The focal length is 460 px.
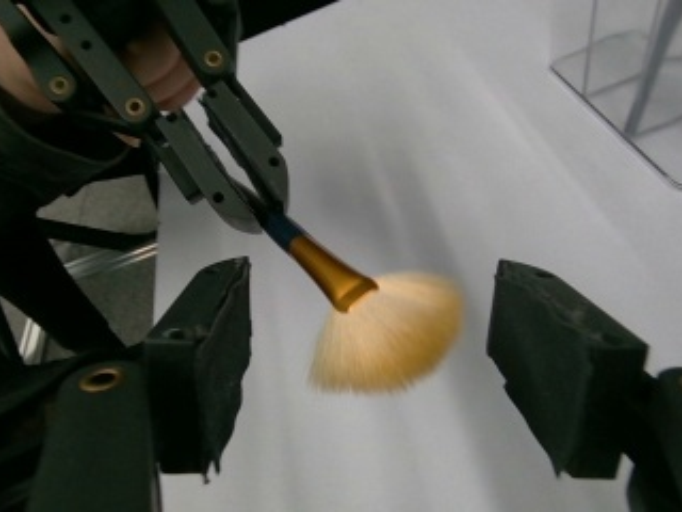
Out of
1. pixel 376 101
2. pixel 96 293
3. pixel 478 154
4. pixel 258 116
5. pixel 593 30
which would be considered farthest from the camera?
pixel 96 293

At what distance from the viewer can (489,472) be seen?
0.592 feet

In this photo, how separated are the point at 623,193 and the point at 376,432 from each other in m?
0.17

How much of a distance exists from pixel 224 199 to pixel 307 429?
0.419 feet

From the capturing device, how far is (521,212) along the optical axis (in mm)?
244

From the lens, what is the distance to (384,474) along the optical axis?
191 millimetres

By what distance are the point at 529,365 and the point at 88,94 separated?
13.7 centimetres

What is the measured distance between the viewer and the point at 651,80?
0.689 feet

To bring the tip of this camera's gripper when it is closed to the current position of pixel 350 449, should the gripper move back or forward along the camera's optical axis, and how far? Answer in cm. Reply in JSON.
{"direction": "forward", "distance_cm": 8.9}

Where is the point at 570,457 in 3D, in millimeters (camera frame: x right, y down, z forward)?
(35, 31, 72)

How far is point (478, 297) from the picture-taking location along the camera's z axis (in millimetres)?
224

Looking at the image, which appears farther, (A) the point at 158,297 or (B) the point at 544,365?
(A) the point at 158,297

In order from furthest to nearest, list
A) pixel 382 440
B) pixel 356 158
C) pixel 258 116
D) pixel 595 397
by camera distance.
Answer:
pixel 356 158, pixel 382 440, pixel 258 116, pixel 595 397

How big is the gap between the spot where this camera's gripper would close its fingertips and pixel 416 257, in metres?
0.14

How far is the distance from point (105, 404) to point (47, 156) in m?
0.25

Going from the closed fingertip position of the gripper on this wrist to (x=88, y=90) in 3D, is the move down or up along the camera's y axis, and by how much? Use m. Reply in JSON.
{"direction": "up", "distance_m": 0.055}

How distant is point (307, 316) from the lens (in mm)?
247

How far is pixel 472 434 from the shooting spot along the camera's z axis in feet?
0.62

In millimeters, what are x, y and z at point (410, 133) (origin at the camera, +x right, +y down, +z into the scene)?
(45, -80, 304)

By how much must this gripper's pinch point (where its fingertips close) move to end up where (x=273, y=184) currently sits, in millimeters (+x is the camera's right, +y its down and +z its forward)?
(-24, -27, 17)

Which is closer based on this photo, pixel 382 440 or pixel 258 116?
pixel 258 116

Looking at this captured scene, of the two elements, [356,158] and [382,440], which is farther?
[356,158]

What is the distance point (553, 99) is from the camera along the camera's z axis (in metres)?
0.28

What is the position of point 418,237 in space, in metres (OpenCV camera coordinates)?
(0.042, -0.010, 0.255)

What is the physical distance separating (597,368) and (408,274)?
0.18 meters

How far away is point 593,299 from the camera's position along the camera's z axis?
207 mm

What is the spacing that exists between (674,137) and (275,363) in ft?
0.73
